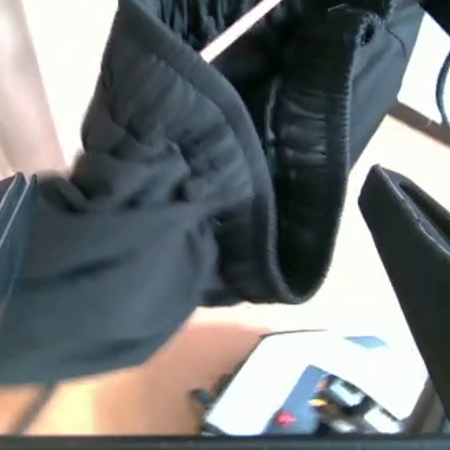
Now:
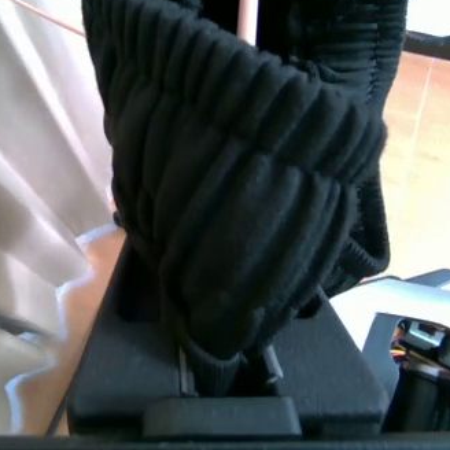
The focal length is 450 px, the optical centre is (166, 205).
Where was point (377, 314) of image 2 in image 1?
[309, 366]
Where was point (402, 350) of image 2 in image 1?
[322, 402]
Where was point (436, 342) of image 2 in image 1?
[355, 401]
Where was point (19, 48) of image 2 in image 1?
[32, 16]
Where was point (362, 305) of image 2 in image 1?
[297, 351]
